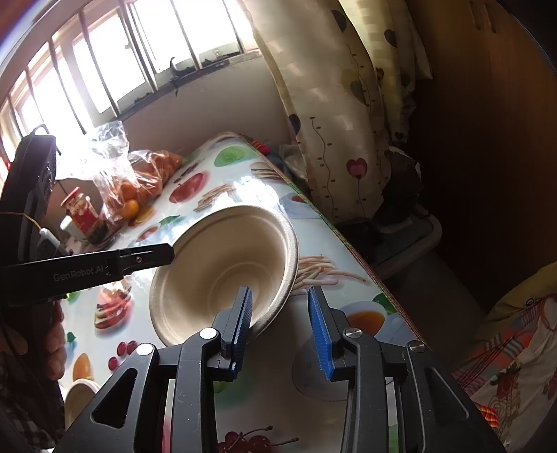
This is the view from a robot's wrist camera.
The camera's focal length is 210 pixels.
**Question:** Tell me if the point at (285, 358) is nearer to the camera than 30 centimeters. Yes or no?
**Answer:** Yes

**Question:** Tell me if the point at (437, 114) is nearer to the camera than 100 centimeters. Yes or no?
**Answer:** Yes

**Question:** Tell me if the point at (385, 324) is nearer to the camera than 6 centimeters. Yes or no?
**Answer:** No

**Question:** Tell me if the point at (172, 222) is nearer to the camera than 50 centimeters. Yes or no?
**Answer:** Yes

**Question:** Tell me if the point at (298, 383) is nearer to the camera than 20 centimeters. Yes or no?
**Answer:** Yes

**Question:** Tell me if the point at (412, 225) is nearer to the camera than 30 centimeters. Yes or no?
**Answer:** No

